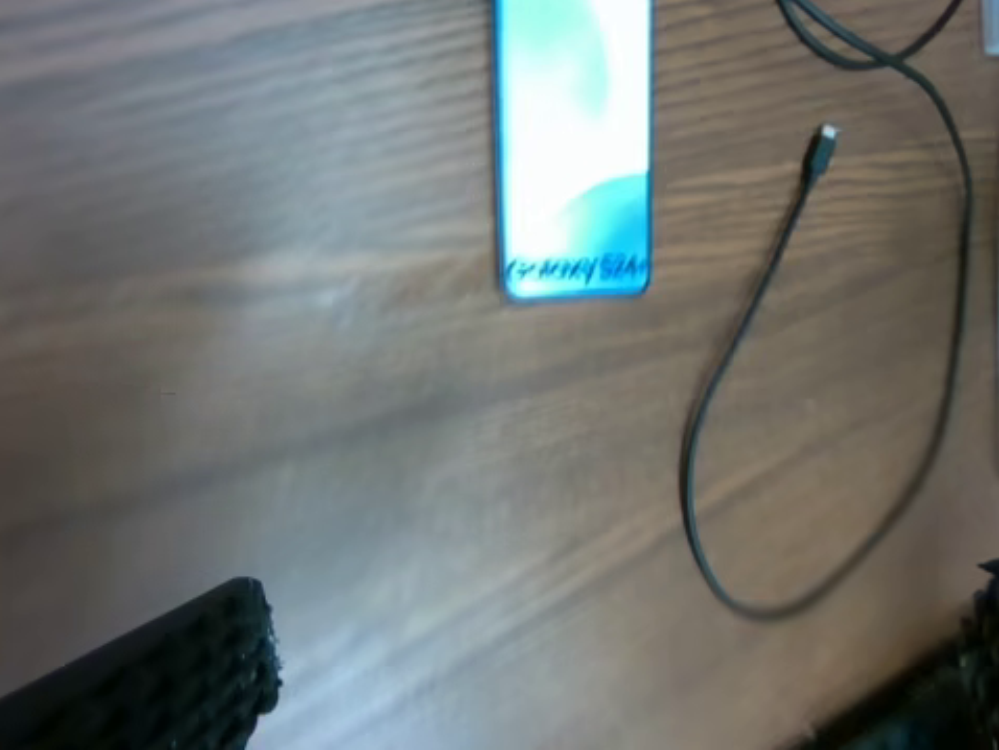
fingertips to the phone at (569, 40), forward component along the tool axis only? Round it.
roughly 10 inches
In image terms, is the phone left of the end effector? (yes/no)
yes
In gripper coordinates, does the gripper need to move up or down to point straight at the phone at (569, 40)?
up
